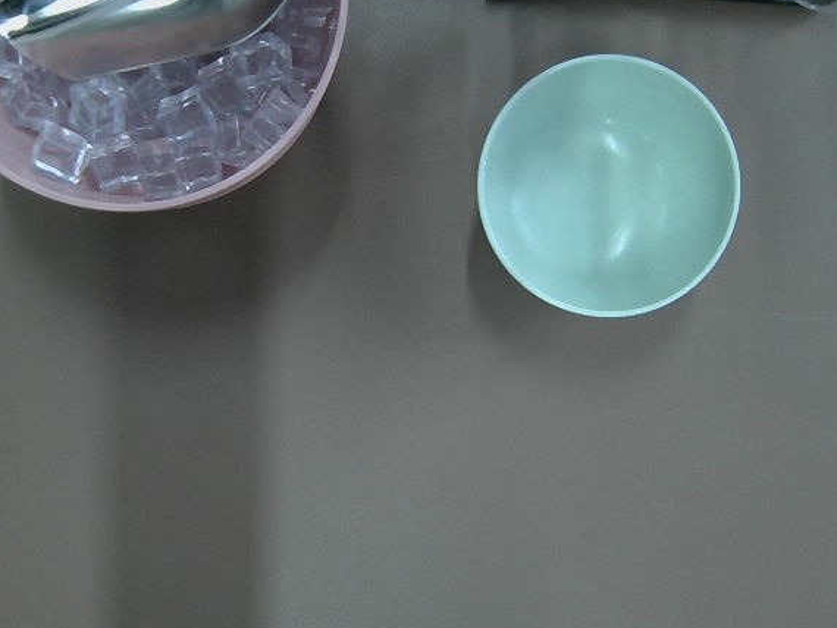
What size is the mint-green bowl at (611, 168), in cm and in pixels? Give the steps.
Physical span ~ 13.5 cm
Opposite edges: (609, 55), (609, 316)
Apparent span = 316 - 55 = 261 px
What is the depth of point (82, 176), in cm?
34.6
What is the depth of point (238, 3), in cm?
30.3
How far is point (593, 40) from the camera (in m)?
0.41
